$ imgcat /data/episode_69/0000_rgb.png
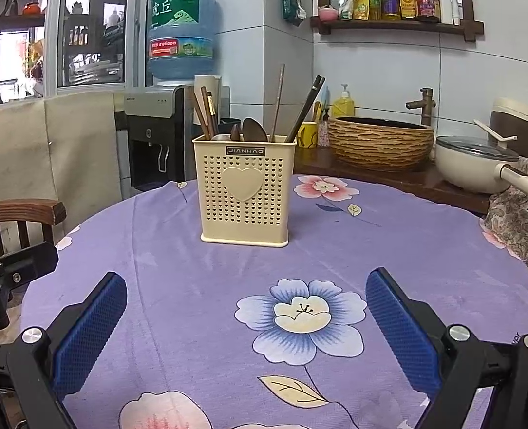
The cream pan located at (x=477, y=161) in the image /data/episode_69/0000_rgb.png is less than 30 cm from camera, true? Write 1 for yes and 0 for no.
0

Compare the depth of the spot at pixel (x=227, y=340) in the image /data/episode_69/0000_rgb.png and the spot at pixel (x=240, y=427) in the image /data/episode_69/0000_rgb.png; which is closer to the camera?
the spot at pixel (x=240, y=427) in the image /data/episode_69/0000_rgb.png

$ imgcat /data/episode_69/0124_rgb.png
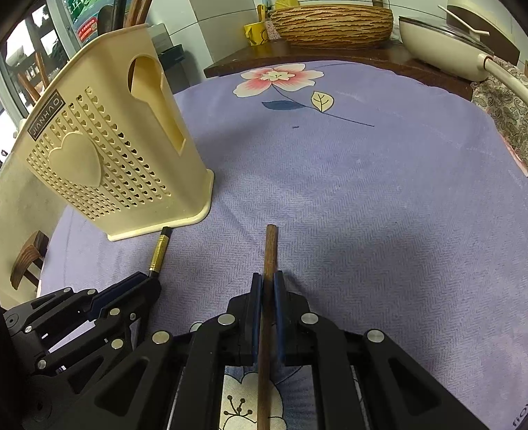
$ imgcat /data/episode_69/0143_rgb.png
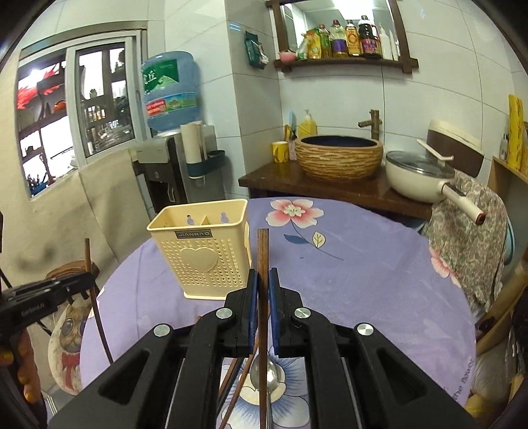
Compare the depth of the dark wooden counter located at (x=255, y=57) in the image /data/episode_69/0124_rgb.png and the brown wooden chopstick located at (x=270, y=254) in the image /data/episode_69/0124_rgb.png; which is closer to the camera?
the brown wooden chopstick

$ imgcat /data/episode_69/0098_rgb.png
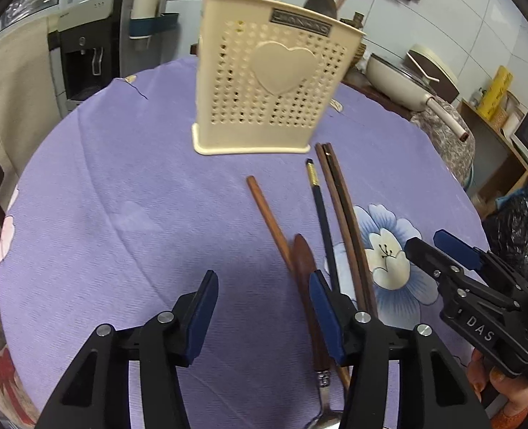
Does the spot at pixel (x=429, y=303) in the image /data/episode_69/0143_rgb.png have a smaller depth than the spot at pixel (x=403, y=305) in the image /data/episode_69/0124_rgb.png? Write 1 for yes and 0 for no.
0

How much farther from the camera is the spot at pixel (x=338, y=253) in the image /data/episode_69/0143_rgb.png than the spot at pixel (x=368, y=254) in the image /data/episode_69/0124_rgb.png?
27.0 cm

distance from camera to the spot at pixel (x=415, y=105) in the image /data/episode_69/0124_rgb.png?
19.7 cm

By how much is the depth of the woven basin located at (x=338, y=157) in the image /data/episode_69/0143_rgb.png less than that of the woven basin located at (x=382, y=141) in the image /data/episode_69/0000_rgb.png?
17.4 cm

